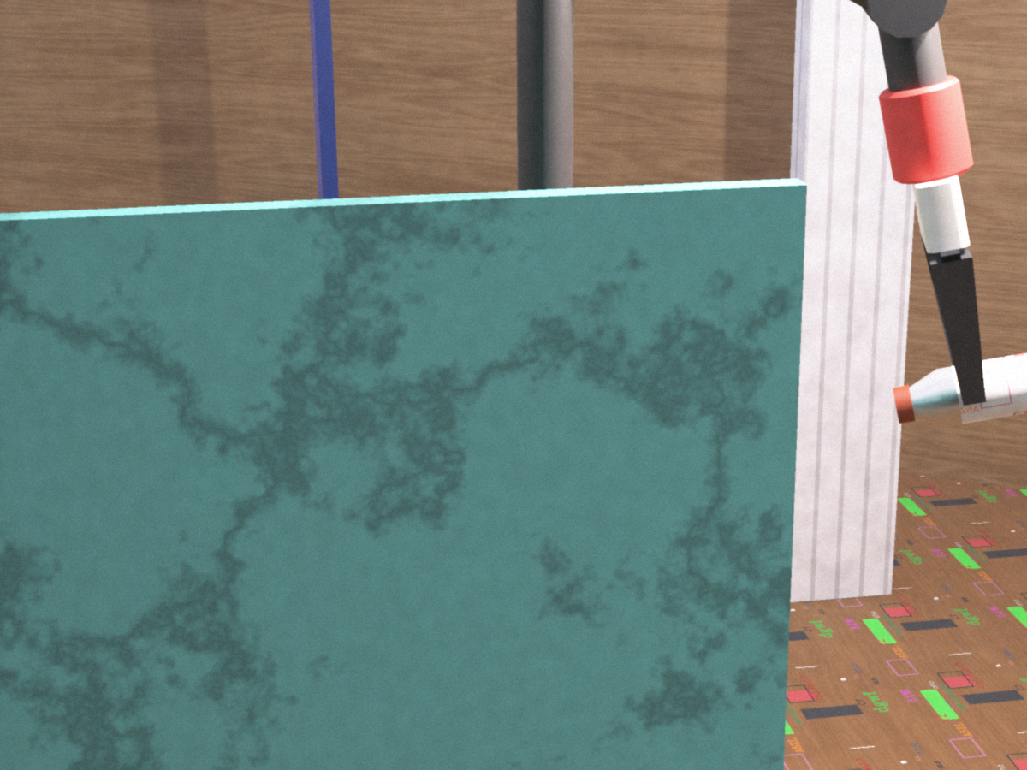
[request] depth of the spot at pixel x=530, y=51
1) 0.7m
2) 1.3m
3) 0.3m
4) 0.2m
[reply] 2
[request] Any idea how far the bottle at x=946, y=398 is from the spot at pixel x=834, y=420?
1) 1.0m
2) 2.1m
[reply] 2
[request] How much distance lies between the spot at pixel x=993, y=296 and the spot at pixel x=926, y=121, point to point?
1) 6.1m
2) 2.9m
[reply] 2
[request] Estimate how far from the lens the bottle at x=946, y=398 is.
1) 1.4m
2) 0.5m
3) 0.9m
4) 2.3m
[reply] 1
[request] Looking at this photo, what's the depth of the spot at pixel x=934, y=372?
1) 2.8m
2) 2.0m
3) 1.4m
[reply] 3
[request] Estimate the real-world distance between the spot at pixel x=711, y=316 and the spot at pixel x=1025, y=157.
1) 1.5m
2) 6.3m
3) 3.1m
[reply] 3
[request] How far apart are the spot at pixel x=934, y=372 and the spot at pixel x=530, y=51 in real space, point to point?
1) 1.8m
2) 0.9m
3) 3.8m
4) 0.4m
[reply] 4
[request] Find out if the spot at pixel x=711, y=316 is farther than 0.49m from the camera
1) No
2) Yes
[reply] 2
